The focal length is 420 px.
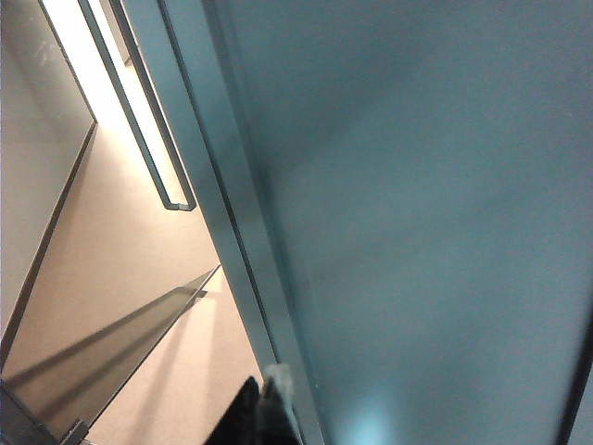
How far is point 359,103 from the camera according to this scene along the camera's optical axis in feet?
0.76

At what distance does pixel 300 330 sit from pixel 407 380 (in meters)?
0.10

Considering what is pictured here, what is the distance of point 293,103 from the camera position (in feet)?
0.80

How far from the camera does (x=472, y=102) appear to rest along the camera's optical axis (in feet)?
0.71

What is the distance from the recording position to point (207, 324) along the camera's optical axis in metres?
1.69

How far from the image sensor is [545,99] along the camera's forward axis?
8.15 inches

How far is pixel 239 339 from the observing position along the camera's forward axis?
5.185 ft

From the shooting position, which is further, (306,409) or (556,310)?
(306,409)

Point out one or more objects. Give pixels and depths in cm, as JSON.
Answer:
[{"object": "wall panel", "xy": [417, 214], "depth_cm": 26.1}]

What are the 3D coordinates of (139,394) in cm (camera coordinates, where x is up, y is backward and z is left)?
(-60.0, -146.8, 56.2)

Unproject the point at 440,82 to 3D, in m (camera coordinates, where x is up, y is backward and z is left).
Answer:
(0.071, -0.215, -0.071)

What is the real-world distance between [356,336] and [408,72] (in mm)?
211

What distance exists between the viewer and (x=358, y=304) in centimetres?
31.9

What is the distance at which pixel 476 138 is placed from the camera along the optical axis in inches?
8.90

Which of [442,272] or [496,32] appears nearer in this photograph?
[496,32]

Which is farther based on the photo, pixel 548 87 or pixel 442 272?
pixel 442 272

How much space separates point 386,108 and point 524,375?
8.92 inches

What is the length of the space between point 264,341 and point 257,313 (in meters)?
0.03
